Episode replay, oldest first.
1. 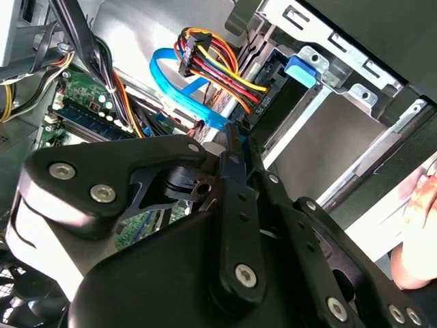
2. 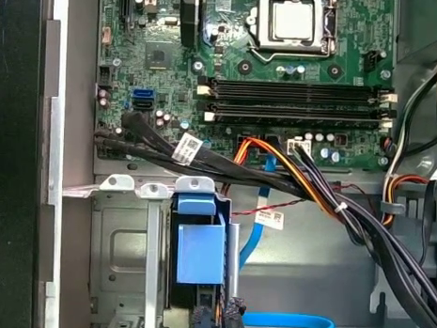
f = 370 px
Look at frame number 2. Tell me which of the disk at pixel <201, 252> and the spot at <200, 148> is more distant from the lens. spot at <200, 148>
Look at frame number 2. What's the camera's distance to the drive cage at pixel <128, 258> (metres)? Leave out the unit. 0.310
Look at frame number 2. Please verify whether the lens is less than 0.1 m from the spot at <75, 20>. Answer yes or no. no
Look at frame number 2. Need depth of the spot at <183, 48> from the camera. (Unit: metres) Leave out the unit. 0.306
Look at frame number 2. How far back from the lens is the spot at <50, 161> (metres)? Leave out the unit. 0.148
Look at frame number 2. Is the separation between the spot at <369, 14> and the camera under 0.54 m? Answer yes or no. yes
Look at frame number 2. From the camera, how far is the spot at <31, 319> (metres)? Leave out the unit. 0.140
